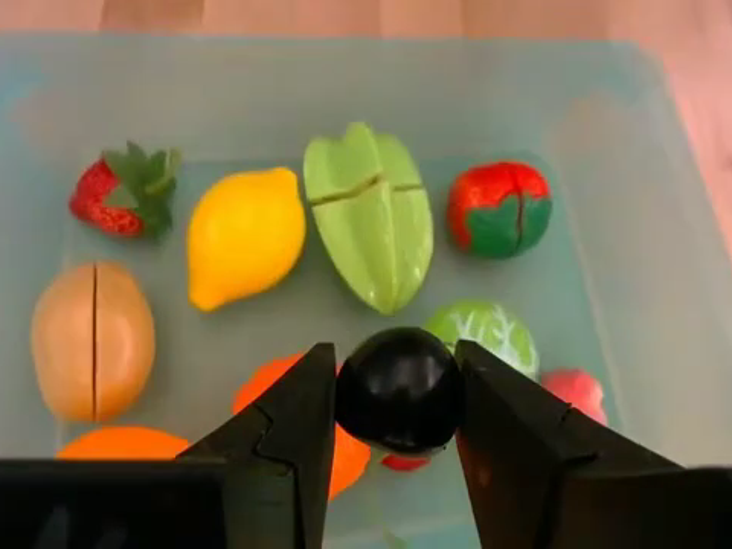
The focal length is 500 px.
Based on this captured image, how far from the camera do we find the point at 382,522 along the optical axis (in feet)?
0.626

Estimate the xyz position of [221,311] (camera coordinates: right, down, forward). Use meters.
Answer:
(-0.060, 0.016, 0.205)

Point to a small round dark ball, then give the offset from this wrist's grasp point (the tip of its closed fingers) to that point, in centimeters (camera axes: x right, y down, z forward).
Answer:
(400,388), offset (-0.1, -0.1, -2.6)

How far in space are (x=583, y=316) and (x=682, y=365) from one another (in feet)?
0.178

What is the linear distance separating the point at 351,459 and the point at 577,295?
0.465 ft

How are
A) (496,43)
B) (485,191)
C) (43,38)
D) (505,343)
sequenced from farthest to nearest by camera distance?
1. (496,43)
2. (43,38)
3. (485,191)
4. (505,343)

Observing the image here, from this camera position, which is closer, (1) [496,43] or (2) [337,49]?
(2) [337,49]

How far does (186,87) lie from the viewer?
0.772ft

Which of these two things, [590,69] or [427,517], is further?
[590,69]

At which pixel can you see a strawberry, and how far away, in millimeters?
(121, 189), 182 millimeters

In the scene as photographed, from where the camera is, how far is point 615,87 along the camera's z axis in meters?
0.289

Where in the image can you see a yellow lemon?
(243, 235)

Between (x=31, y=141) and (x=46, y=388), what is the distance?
4.81 inches

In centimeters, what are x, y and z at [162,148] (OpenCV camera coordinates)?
(-9.3, -5.7, 22.2)

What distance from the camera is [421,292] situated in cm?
22.5

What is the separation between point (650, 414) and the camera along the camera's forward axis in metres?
0.229

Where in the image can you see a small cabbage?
[487, 331]

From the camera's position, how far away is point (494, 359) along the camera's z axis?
95mm

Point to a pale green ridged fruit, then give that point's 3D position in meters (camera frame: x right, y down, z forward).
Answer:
(372, 215), at (0.002, -0.023, 0.191)

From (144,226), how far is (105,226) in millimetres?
14

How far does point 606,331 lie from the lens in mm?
238

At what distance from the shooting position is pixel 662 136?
284 mm
